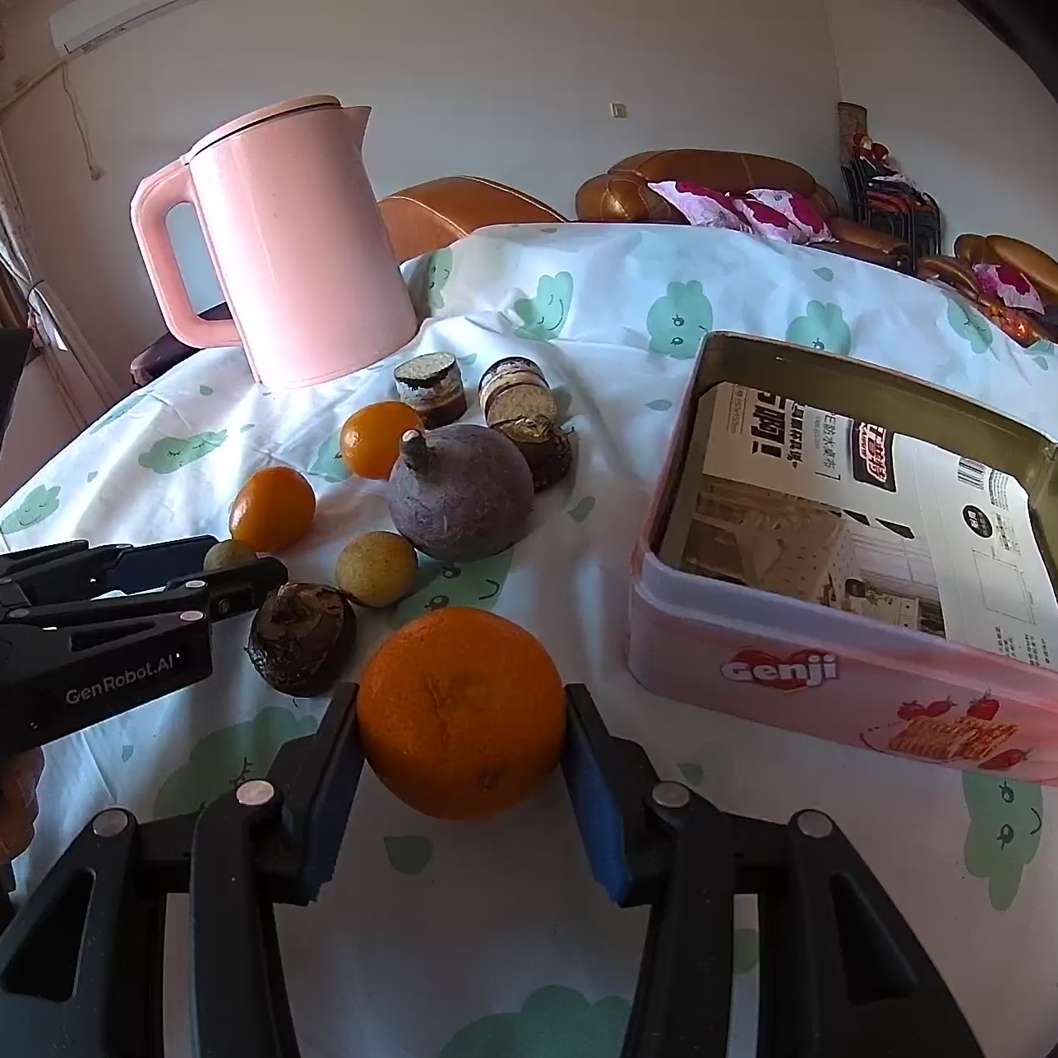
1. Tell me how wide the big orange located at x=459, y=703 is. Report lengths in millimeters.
45 mm
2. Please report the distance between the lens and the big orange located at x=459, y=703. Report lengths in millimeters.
98 mm
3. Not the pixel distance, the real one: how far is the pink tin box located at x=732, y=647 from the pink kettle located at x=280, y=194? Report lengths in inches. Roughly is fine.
14 in
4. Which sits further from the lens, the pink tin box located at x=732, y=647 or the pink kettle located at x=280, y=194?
The pink kettle
